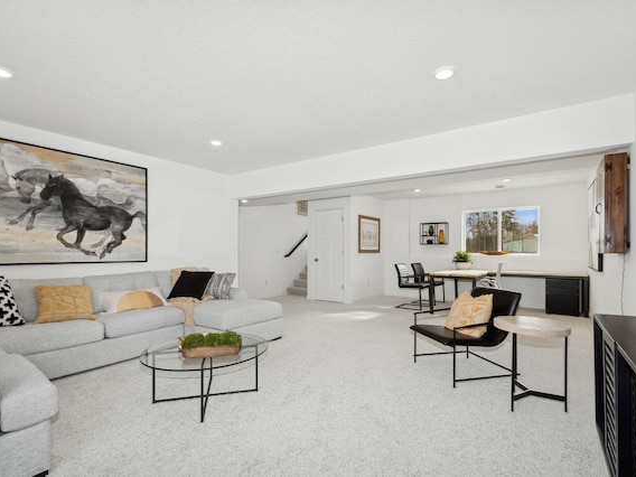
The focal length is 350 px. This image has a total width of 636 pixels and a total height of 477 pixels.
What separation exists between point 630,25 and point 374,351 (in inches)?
131

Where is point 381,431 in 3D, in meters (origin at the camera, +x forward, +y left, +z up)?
(2.17, -0.40, -1.21)

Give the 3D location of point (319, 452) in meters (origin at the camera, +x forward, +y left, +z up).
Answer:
(1.96, -0.01, -1.22)

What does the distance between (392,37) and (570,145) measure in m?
2.21

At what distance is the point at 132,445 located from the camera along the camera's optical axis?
205 centimetres

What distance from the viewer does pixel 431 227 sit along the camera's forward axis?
314 inches

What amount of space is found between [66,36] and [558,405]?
419cm

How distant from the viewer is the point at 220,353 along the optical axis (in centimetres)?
249

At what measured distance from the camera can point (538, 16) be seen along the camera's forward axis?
200 cm

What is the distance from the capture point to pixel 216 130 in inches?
155

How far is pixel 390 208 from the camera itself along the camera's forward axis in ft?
28.2

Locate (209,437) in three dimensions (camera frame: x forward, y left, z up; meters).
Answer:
(2.13, 0.66, -1.22)

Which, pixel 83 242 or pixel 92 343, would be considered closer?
pixel 92 343

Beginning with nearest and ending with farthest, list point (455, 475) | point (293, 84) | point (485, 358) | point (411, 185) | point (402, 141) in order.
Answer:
point (455, 475), point (293, 84), point (485, 358), point (402, 141), point (411, 185)

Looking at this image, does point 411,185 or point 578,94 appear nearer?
point 578,94

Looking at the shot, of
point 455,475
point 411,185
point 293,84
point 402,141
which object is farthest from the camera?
point 411,185

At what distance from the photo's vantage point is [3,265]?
3608mm

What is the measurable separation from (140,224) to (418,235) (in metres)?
5.92

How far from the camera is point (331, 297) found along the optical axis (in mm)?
7538

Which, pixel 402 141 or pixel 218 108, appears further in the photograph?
pixel 402 141

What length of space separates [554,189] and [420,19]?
19.8ft

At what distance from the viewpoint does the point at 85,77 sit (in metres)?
2.73

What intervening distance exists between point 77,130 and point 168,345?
2766 millimetres
